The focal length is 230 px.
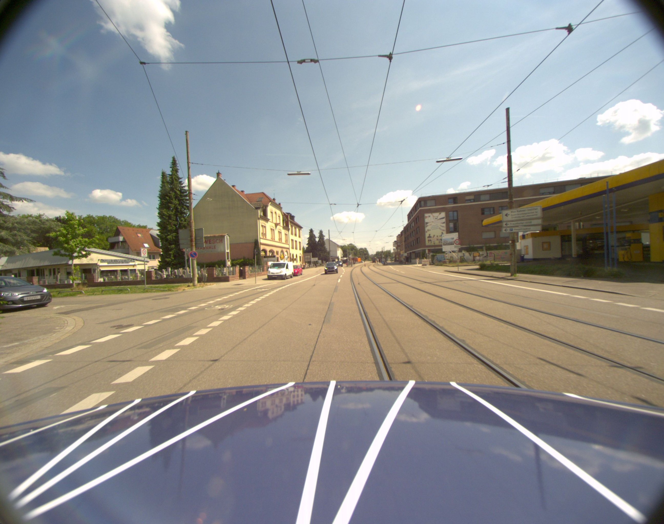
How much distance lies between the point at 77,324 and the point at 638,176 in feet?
82.4

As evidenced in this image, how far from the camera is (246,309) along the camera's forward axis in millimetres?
8807

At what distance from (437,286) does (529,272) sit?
9.20m

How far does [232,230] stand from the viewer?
3747cm

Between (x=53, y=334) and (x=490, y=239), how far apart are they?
68.7 metres

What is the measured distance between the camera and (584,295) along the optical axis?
8971 millimetres

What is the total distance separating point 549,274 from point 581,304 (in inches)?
378

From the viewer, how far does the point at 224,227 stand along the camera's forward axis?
37.7m

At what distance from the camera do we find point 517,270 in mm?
18184

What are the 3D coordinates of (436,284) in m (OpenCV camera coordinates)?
(6.21, 1.23, 14.05)

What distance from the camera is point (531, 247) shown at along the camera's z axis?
2907cm

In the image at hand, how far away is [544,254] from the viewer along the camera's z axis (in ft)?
92.2

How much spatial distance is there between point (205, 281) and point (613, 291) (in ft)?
90.7

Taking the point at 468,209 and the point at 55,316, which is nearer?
the point at 55,316

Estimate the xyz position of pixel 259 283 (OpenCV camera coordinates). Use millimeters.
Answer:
(-6604, 1710, 20863)

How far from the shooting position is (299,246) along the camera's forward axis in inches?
2379

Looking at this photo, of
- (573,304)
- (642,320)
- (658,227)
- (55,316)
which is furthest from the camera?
(658,227)

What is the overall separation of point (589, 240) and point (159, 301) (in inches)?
1601

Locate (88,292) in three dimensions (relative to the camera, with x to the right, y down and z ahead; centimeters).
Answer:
(-1862, 211, 1771)

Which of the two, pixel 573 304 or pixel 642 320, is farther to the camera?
pixel 573 304

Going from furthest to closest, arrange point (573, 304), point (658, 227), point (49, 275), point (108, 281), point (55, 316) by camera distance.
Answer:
point (49, 275), point (108, 281), point (658, 227), point (55, 316), point (573, 304)

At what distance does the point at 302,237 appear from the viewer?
64.8 meters

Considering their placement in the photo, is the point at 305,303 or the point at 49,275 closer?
the point at 305,303
